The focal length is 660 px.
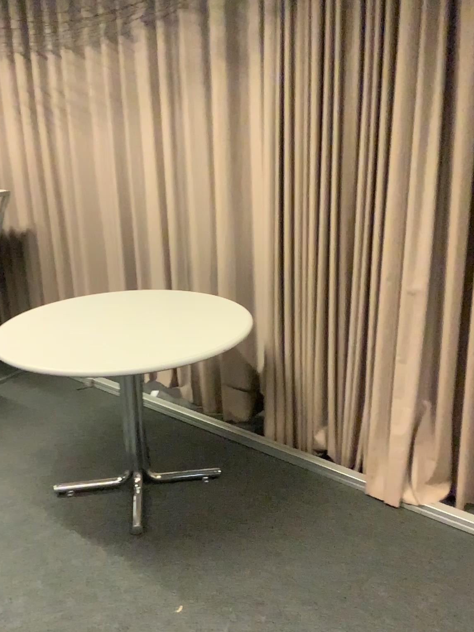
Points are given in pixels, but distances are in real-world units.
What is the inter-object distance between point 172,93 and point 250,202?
2.09 ft

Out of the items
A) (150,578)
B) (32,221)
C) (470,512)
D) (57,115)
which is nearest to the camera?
(150,578)

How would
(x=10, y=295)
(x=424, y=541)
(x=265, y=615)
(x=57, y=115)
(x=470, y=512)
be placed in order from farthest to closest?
1. (x=10, y=295)
2. (x=57, y=115)
3. (x=470, y=512)
4. (x=424, y=541)
5. (x=265, y=615)

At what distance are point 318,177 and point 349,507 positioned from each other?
129 cm

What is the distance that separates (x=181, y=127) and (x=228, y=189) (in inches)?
14.7

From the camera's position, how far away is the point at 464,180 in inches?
88.3

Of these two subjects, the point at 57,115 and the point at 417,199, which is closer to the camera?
the point at 417,199

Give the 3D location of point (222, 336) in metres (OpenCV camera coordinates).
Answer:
(-0.05, 0.07, 2.37)

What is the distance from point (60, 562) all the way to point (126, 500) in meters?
0.40

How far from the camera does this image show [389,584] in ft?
7.12

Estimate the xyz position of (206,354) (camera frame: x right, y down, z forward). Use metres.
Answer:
(-0.10, 0.13, 2.26)

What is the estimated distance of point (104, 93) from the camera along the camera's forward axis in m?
3.31

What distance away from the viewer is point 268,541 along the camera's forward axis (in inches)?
94.6

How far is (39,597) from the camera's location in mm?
2143

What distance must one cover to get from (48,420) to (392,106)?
2235 millimetres

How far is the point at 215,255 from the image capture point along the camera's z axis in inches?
121

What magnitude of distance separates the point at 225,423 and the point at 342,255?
3.73 ft

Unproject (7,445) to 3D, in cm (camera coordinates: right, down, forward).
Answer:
(-109, 61, 312)

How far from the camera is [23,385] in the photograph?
148 inches

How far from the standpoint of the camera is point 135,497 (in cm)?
247

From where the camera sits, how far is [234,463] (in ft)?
9.63

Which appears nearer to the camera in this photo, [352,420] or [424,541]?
[424,541]

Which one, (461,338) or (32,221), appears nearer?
(461,338)
